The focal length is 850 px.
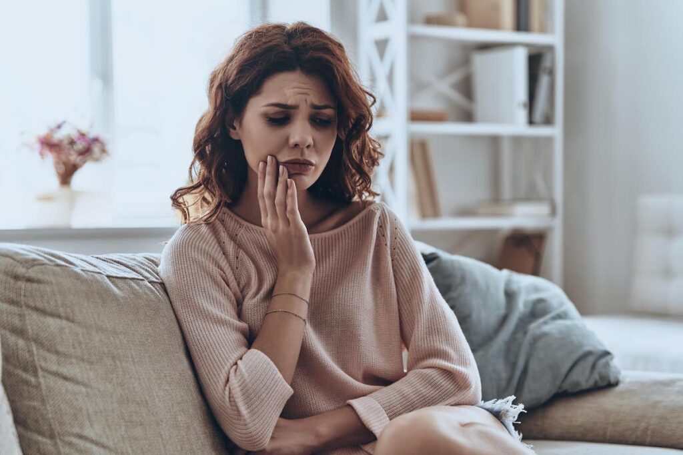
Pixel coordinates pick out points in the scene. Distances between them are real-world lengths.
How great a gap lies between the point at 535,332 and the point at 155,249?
5.36ft

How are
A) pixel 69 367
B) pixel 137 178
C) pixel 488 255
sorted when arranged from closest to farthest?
pixel 69 367, pixel 137 178, pixel 488 255

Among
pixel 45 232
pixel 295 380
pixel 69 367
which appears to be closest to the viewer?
pixel 69 367

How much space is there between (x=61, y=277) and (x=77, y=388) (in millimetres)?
160

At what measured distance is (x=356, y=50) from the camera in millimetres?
3506

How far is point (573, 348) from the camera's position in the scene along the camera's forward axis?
1.82 m

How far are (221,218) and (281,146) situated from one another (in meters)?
0.17

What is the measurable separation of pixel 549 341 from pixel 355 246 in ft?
1.92

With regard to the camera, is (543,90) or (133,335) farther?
(543,90)

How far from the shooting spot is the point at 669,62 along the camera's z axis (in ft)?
11.5

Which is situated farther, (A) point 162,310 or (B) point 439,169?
(B) point 439,169

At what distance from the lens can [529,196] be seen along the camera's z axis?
155 inches

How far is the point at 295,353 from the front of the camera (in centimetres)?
131

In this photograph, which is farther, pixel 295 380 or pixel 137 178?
pixel 137 178

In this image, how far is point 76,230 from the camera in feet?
9.16

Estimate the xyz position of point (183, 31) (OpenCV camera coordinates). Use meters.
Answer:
(-0.63, -0.78, 3.38)

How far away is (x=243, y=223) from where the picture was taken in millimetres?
1452

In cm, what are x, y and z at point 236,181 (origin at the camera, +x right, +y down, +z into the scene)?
(-19, -8, 151)

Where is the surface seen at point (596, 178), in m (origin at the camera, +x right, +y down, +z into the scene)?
(1.13, -0.22, 3.78)

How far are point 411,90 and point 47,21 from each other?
153cm

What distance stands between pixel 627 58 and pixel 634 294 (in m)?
1.03

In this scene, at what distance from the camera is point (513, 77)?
3533 mm

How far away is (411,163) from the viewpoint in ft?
11.4
